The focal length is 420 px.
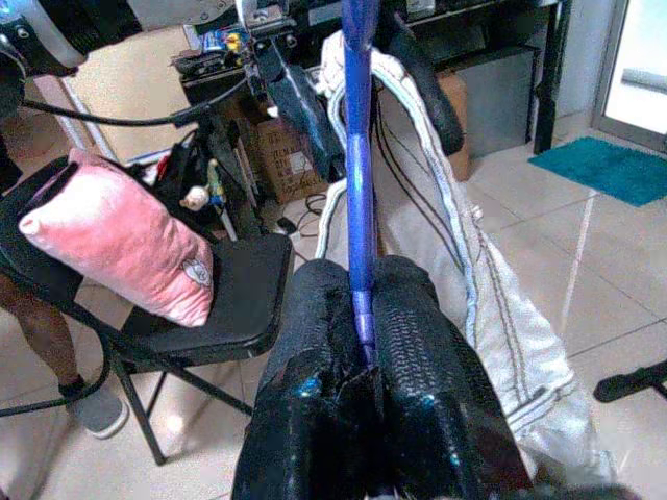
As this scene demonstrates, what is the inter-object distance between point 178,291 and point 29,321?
492 millimetres

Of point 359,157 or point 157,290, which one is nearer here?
point 359,157

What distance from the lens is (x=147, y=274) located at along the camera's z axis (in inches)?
31.83

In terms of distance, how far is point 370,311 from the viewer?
0.076 meters

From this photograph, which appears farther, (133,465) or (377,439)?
(133,465)

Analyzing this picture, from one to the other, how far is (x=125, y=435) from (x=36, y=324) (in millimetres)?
367

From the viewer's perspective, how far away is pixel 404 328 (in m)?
0.066

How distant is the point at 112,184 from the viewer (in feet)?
2.704

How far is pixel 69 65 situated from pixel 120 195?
0.618 meters

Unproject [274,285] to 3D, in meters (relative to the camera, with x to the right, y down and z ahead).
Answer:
(-0.135, 0.095, 0.956)

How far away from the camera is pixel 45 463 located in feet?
3.500

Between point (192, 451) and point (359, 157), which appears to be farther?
point (192, 451)

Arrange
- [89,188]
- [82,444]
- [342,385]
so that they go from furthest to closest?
1. [82,444]
2. [89,188]
3. [342,385]

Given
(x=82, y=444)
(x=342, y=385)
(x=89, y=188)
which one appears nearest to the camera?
(x=342, y=385)

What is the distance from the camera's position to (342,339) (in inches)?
2.68

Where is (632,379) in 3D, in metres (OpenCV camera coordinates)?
(0.659, 0.300, 0.922)

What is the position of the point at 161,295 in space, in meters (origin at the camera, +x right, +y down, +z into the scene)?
(-0.344, 0.102, 0.832)

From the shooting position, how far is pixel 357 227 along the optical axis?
0.274 ft

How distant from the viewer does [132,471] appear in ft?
3.338

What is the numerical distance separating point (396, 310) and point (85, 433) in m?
1.337

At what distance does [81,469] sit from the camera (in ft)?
3.417

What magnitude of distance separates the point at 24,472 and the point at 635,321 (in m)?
1.594
